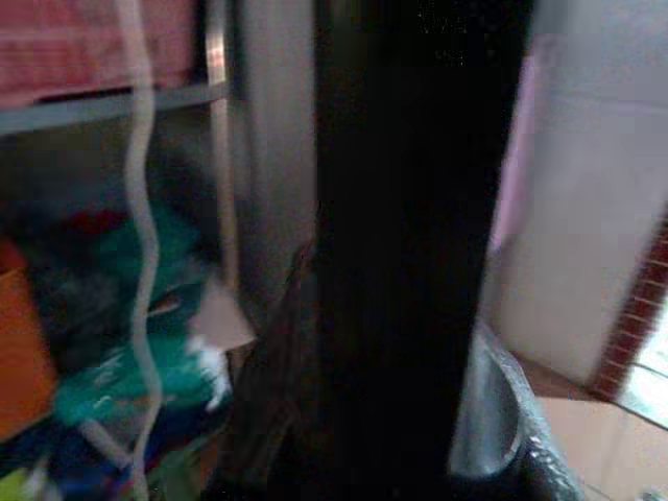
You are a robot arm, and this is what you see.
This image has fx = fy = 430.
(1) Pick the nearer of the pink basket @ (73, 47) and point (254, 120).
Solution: the pink basket @ (73, 47)
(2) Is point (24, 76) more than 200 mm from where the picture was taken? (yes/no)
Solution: yes
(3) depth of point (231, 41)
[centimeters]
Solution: 55.1 cm
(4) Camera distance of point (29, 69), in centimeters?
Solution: 40.7 cm
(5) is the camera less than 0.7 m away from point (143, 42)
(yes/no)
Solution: yes
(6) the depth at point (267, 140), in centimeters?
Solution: 62.1 cm
